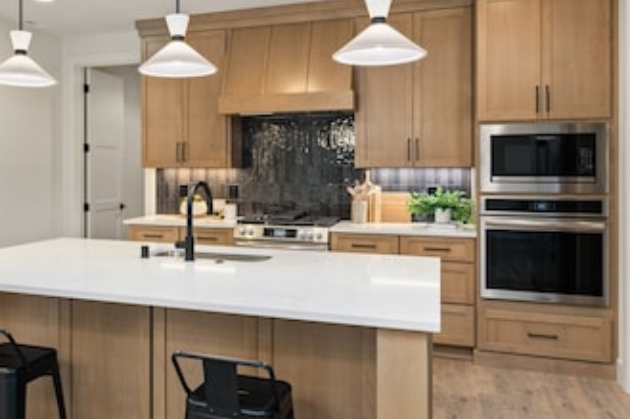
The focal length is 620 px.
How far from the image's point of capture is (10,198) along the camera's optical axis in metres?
5.03

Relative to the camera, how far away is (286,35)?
16.1 feet

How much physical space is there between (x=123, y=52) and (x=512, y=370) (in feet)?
13.6

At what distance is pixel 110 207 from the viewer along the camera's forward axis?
20.5ft

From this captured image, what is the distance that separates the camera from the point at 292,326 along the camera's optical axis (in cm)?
233

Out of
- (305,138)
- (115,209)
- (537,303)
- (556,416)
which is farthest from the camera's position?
(115,209)

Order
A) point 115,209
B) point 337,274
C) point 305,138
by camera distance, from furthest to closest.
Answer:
point 115,209 > point 305,138 > point 337,274

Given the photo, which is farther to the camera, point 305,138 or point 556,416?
point 305,138

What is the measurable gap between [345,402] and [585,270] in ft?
8.06

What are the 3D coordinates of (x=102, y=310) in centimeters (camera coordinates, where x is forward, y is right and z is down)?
(248, -89, 42)

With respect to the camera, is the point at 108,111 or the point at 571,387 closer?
the point at 571,387

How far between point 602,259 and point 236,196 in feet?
9.16

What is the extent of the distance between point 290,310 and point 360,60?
1243mm

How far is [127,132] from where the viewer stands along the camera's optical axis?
685 cm

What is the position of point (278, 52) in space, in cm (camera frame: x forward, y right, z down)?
(488, -30, -125)

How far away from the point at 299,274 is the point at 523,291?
2314 millimetres

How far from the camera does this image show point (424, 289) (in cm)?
224

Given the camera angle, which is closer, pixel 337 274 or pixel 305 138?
pixel 337 274

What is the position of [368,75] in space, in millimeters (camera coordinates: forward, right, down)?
(4770, 386, -1024)

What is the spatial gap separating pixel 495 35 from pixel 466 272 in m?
1.59

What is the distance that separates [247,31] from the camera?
4983mm

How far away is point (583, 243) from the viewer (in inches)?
164

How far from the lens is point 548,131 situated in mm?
4211
